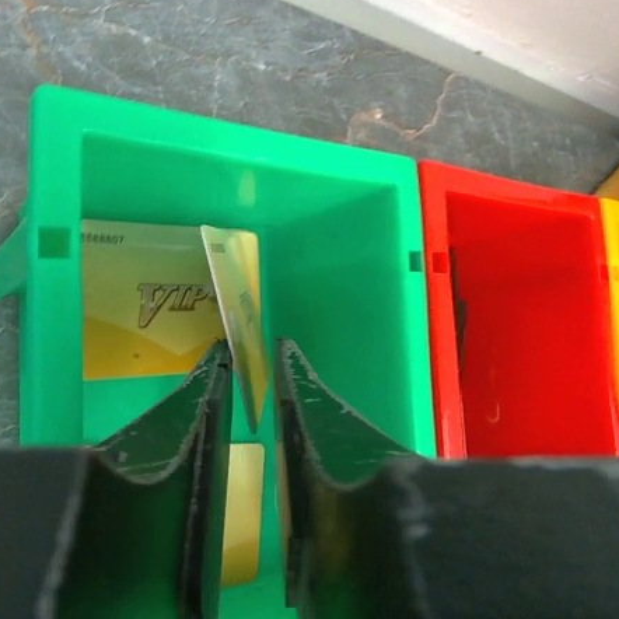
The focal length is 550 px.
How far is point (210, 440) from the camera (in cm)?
8.4
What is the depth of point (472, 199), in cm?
20.0
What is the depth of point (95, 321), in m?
0.185
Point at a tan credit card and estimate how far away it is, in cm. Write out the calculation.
Location: (153, 321)
Opposite edges: (151, 224), (154, 374)
Apparent size = √((154 - 151)² + (374 - 224)²) = 150 px
True size ≈ 5.4 cm
Depth = focal length × true size / apparent size = 550 × 5.4 / 150 = 19.8 cm
